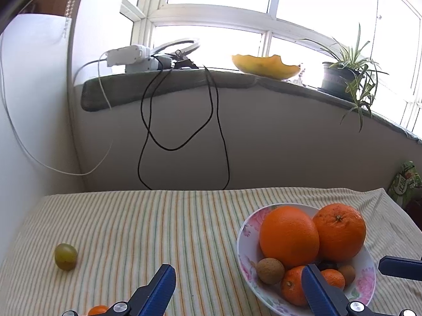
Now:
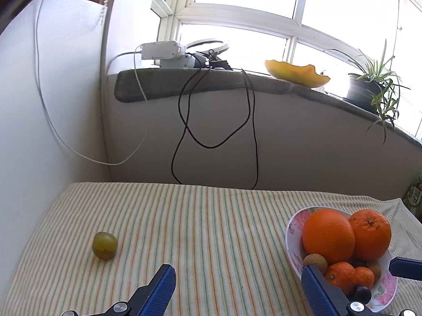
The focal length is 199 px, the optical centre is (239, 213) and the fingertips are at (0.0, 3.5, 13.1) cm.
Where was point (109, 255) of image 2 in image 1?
[70, 265]
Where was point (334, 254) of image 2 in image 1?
[293, 257]
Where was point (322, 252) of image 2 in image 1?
[278, 256]
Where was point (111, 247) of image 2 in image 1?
[70, 258]
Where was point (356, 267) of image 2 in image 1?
[323, 269]
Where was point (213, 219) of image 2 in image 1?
[169, 225]
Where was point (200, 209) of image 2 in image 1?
[155, 215]
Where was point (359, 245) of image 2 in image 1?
[326, 244]
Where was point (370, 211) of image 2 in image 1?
[339, 205]
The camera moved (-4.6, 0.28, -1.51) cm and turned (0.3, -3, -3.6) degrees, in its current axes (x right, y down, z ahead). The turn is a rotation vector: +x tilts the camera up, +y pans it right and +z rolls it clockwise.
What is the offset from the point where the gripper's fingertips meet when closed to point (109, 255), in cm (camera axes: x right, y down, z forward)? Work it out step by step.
Same point in image 1: (70, 265)
Lens distortion: too large to triangulate
Depth ≈ 19.0 cm
Right of the camera ≈ -14.9 cm
Down from the camera ≈ 4.8 cm
Offset = (right, down, depth) − fingertips = (-14.9, 4.8, 19.0) − (0.0, 3.5, 13.1) = (-14.9, 1.3, 5.9) cm
Between the fingers? no
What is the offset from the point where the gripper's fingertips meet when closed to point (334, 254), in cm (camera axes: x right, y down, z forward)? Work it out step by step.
Same point in image 1: (293, 257)
Lens distortion: too large to triangulate
Depth ≈ 19.9 cm
Right of the camera ≈ 10.6 cm
Down from the camera ≈ 4.6 cm
Offset = (right, down, depth) − fingertips = (10.6, 4.6, 19.9) − (0.0, 3.5, 13.1) = (10.6, 1.1, 6.8) cm
Between the fingers? no
